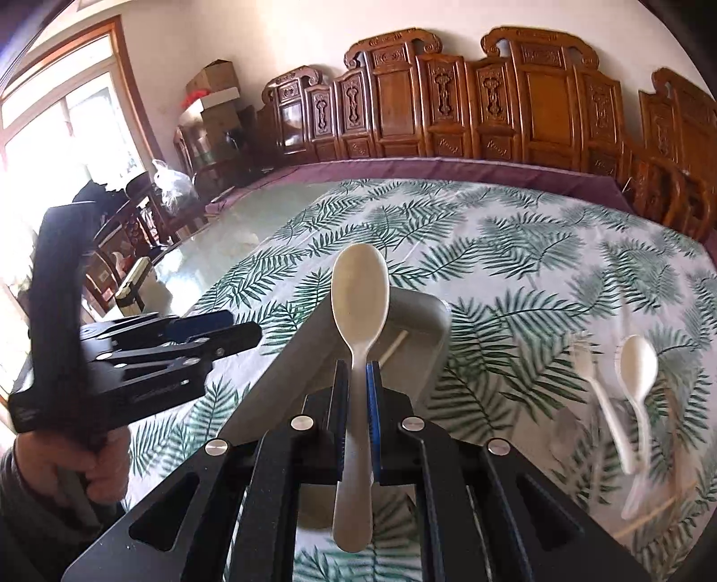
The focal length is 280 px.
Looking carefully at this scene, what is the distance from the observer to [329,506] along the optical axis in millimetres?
168

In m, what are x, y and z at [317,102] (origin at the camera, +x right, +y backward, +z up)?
(-0.221, -1.247, 1.128)

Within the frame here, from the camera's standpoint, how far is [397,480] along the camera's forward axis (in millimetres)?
66

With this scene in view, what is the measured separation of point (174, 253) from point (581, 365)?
906 mm

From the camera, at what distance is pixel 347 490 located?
0.084 metres

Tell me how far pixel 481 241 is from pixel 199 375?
37.9 centimetres

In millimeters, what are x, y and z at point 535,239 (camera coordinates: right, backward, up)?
(263, -339, 93)

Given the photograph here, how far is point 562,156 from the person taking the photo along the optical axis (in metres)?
0.746

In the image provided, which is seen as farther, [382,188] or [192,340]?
[382,188]

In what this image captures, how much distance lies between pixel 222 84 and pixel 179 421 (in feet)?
7.036

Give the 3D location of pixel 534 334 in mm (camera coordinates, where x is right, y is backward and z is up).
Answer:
(176, -232, -32)

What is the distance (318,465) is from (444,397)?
0.580 feet

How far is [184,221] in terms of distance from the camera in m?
1.454

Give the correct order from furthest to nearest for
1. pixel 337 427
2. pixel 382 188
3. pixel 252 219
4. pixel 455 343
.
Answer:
pixel 252 219
pixel 382 188
pixel 455 343
pixel 337 427

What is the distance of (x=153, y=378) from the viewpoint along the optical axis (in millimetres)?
91

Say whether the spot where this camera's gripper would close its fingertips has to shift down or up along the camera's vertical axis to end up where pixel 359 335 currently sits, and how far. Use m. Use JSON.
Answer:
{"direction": "up", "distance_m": 0.020}

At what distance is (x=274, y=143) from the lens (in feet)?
5.132

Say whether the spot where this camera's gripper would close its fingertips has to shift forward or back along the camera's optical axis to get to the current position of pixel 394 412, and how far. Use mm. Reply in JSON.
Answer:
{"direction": "back", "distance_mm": 42}

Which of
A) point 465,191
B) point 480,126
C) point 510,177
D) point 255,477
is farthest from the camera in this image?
point 480,126

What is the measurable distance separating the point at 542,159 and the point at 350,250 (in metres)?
1.126

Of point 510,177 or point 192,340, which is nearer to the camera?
point 192,340

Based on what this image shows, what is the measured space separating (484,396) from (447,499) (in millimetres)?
184

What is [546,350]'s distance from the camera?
0.709ft

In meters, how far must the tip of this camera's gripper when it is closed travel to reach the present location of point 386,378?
0.121

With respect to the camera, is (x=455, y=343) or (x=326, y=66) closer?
(x=455, y=343)

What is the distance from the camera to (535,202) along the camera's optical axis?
41.5 centimetres

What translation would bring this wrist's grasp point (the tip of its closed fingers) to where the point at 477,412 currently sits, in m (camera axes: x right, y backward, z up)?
(0.097, -0.069, -0.054)
